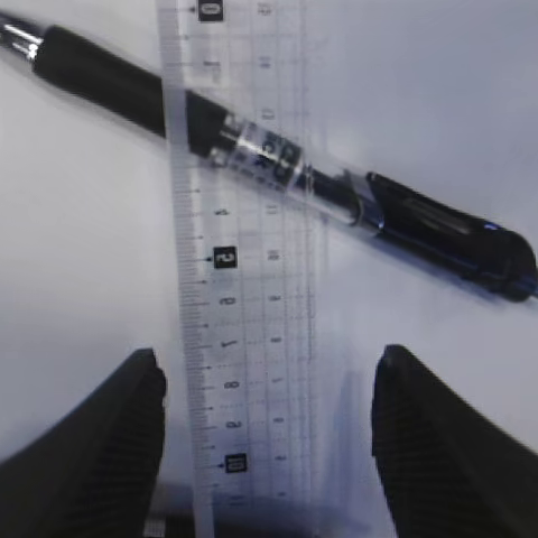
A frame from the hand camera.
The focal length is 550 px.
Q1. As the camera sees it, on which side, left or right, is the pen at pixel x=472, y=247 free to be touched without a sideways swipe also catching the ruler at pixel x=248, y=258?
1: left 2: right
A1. 2

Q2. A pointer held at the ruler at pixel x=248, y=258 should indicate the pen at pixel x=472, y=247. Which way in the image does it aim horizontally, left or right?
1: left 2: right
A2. 2

